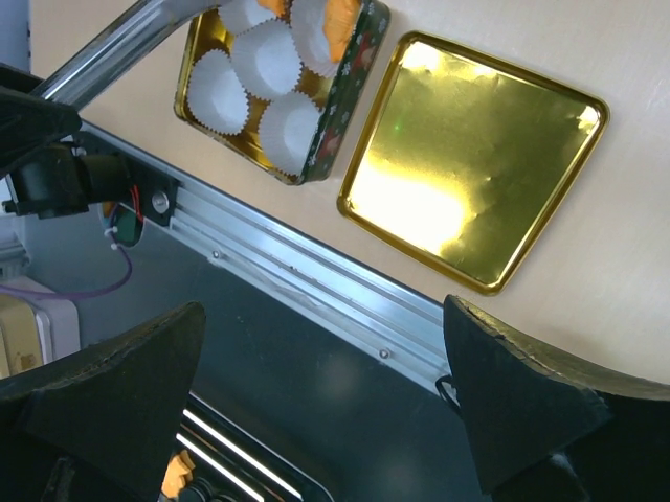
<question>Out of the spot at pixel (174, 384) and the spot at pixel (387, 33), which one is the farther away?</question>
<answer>the spot at pixel (387, 33)</answer>
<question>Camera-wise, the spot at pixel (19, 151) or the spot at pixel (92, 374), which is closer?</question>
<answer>the spot at pixel (92, 374)</answer>
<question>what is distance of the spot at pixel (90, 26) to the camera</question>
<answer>530 millimeters</answer>
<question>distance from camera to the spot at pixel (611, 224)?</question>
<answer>312 millimeters</answer>
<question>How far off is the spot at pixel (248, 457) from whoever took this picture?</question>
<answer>529 millimeters</answer>
